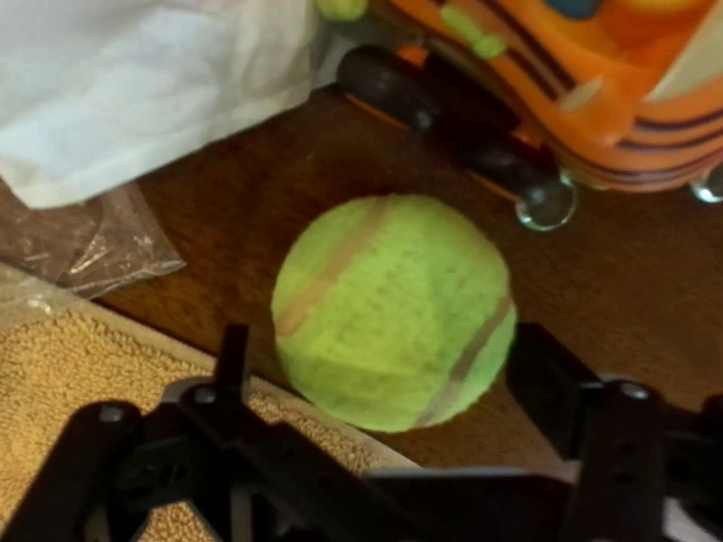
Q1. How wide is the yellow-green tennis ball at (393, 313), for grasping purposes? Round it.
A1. Approx. 6 cm.

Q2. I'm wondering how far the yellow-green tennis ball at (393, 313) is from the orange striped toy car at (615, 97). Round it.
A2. Approx. 6 cm.

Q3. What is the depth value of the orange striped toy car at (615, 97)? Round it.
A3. Approx. 11 cm.

